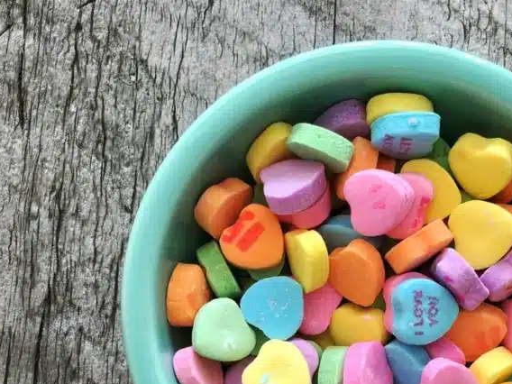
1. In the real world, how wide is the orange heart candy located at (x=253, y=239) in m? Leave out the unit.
0.013
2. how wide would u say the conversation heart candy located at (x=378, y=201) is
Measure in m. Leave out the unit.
0.013
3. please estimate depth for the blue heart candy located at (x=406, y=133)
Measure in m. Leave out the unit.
0.238
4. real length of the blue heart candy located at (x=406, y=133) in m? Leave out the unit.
0.014
